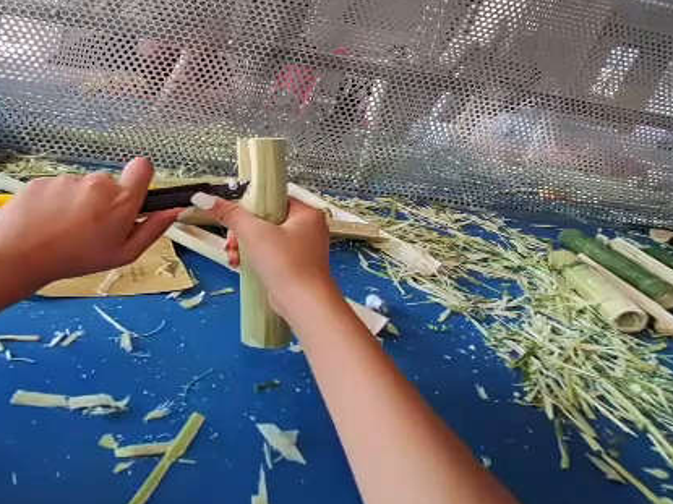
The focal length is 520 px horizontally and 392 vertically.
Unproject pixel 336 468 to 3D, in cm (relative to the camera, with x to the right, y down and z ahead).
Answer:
(-0.4, 15.0, 34.6)

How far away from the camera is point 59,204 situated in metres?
0.291

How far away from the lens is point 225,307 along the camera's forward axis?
1.505 feet

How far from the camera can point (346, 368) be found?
1.049 ft

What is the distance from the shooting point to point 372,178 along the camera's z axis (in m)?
0.942

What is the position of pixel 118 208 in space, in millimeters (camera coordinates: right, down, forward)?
(-132, -33, 304)

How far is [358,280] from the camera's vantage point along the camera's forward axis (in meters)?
0.570

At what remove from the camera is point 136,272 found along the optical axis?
0.463 meters

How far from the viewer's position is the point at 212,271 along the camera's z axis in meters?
0.505

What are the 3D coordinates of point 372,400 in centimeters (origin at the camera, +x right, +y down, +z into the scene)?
(1.6, 9.5, 31.1)

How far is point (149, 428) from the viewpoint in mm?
330

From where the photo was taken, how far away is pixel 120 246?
1.035ft
